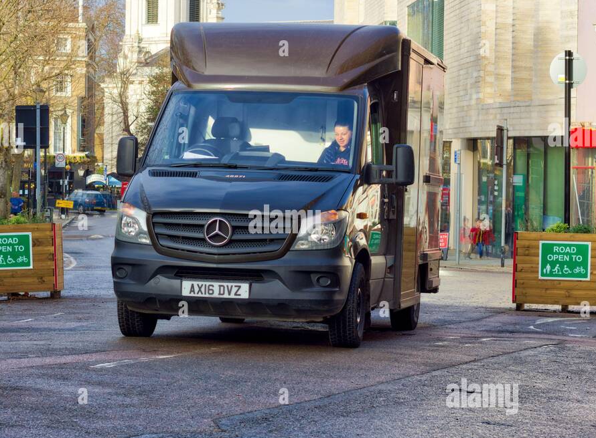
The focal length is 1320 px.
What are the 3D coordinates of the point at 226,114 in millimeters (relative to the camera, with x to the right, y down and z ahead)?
(-692, -1003, 12697)

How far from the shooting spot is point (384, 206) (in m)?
13.5

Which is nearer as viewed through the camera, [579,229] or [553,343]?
[553,343]

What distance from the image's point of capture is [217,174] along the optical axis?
12133 mm

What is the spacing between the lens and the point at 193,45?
13064 mm

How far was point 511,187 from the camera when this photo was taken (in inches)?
1780

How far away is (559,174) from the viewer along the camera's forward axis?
1685 inches

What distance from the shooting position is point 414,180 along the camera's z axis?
46.3 feet

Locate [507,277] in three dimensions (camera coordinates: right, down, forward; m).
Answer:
(5.10, 1.42, 32.15)

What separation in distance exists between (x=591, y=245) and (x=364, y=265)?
772 centimetres

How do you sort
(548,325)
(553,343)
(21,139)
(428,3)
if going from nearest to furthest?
(553,343) → (548,325) → (21,139) → (428,3)

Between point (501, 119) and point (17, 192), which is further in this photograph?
point (17, 192)

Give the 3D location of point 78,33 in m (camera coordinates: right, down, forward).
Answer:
(-8.95, -7.57, 53.95)

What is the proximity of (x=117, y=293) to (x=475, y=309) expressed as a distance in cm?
900

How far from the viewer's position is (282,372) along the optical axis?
1068 centimetres

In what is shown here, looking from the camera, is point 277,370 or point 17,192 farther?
point 17,192

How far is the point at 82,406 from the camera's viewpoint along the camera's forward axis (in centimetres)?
856

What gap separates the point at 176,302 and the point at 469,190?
126 feet

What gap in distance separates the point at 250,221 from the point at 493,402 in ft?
9.86

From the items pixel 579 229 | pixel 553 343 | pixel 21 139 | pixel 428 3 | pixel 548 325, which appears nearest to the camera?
pixel 553 343

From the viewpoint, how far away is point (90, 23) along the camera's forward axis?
58881mm

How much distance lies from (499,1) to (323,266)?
123ft

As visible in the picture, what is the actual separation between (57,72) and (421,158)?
35.9 m
